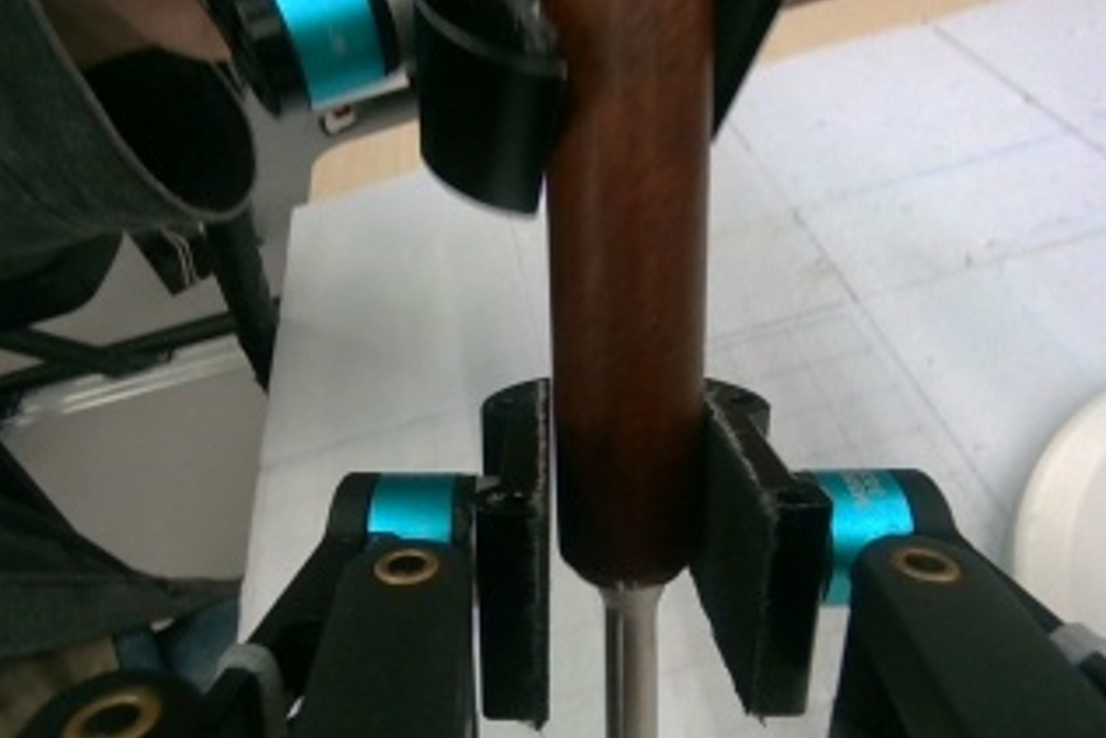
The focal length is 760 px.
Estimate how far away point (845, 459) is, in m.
0.251
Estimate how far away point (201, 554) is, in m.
1.132
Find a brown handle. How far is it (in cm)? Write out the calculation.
Pixel: (628, 169)
Opposite edges: (554, 292), (701, 292)
Span in pixels = 701 - 554 = 147 px
Physical span: about 1.5 cm
Distance from the camera = focal length * physical span / span in pixels = 760 * 1.5 / 147 = 7.8 cm
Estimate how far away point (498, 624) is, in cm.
7.8
